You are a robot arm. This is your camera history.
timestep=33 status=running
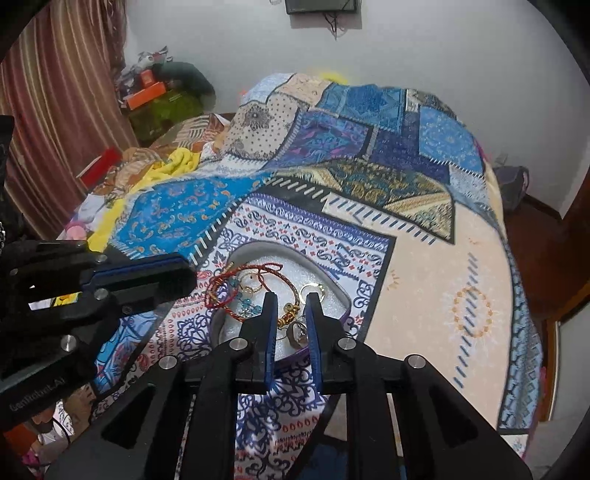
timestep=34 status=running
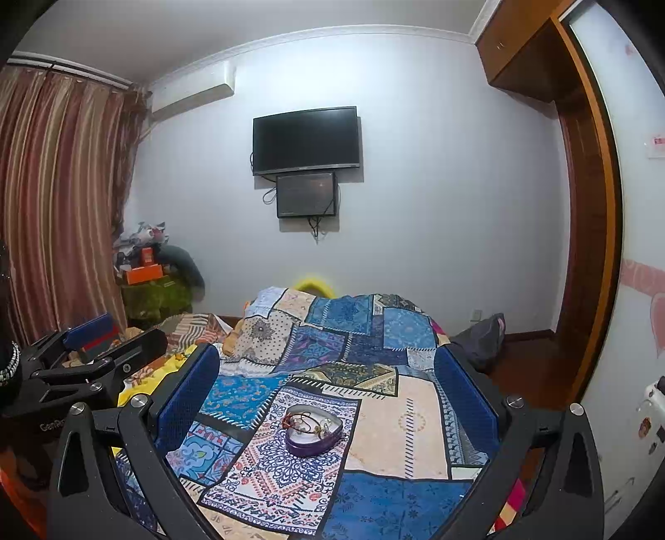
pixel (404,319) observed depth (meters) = 0.941
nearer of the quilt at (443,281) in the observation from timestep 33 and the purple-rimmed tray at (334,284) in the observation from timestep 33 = purple-rimmed tray
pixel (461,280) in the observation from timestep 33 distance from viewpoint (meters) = 0.182
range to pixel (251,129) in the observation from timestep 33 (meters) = 0.526
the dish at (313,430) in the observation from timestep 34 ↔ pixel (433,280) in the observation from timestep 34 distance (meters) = 1.523
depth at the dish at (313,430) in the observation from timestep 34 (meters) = 0.367
